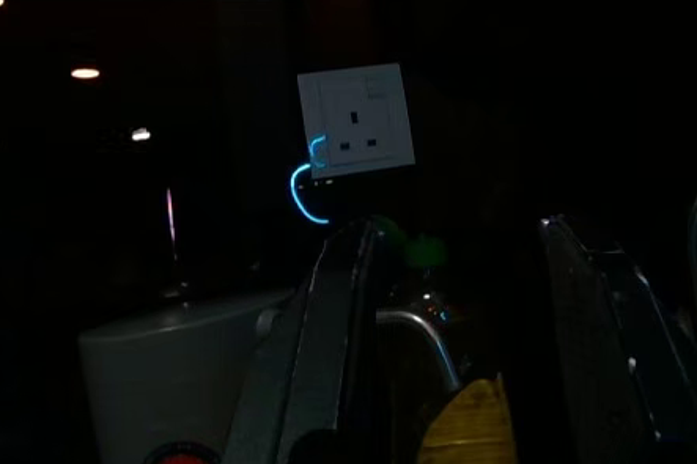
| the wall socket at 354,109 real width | 3 inches |
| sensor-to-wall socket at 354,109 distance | 20 inches |
